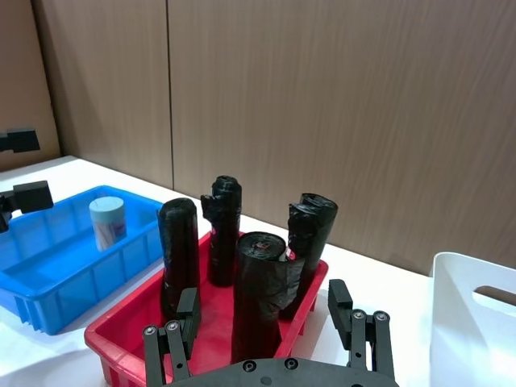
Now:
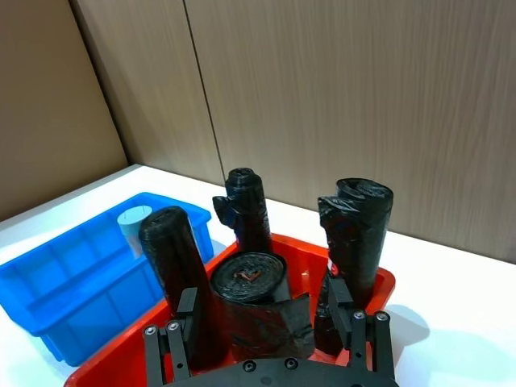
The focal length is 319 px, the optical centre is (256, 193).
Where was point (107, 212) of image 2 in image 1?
[69, 199]
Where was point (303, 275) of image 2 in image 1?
hidden
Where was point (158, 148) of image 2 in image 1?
[102, 144]
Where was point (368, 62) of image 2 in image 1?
[317, 112]
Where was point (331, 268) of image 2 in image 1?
[290, 254]
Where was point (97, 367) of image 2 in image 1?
[107, 322]
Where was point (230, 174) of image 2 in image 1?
[218, 179]
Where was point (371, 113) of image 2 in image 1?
[313, 148]
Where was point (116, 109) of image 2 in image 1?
[59, 96]
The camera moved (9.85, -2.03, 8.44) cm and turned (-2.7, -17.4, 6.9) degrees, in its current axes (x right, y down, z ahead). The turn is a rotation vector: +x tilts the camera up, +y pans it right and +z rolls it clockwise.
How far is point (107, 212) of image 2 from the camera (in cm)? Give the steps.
Same point in image 1: (69, 199)
Lens distortion: small
Without the rotation = (69, 199) rotated by (2.7, 17.4, -6.9) degrees = (183, 198)
Shift in x = 183 - 107 = 76 px
Pixels from centre = 183 - 256 = -73 px
Depth = (focal length * move right - pixels from centre * move ahead) / shift = (319 * 9.85 - (-73) * 8.44) / 76 = (3142.15 - (-616.12)) / 76 = 3758.27 / 76 = 49.5 cm
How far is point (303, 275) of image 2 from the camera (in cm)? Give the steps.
Same point in image 1: hidden, so can't triangulate
Depth by eye ≈ 36.4 cm
